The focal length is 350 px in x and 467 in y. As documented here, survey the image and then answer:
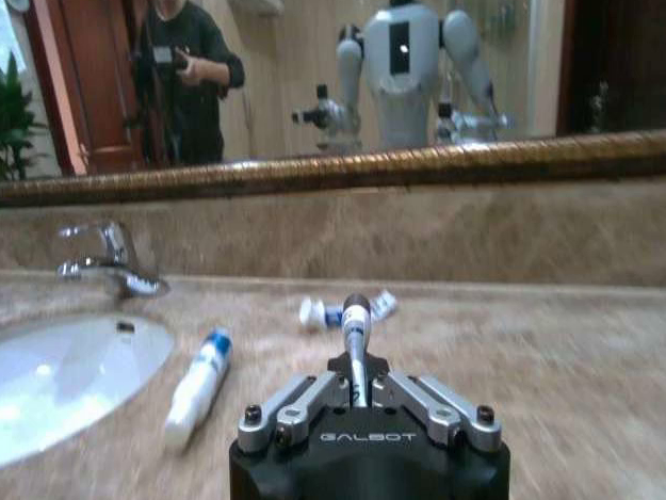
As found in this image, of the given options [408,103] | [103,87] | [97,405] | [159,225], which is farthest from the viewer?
[103,87]

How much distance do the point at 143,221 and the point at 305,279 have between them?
0.380 metres

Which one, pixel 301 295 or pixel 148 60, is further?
pixel 148 60

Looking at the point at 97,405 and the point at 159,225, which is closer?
the point at 97,405

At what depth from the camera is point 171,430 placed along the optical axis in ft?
1.112

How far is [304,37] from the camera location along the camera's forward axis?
9.594ft

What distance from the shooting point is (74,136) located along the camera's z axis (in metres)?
2.279

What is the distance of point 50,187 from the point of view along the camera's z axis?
0.797 meters

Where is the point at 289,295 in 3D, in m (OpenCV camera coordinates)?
(-0.080, 0.063, 0.632)

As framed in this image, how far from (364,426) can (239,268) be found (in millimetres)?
614

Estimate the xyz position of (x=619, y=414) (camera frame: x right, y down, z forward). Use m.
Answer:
(0.280, 0.120, 0.331)

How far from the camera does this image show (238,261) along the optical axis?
0.711m

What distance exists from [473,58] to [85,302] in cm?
131.6

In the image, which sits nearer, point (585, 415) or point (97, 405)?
point (585, 415)

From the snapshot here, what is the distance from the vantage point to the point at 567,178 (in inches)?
20.17

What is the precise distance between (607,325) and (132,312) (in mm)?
782

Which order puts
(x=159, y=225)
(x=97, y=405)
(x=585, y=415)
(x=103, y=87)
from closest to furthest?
(x=585, y=415) < (x=97, y=405) < (x=159, y=225) < (x=103, y=87)

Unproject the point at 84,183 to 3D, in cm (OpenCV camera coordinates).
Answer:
(-54.5, -10.8, 76.6)

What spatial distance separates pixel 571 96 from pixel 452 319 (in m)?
1.299

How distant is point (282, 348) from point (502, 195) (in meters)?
0.381

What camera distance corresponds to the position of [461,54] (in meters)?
1.268

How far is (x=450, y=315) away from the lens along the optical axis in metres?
0.518

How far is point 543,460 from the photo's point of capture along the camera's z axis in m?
0.298
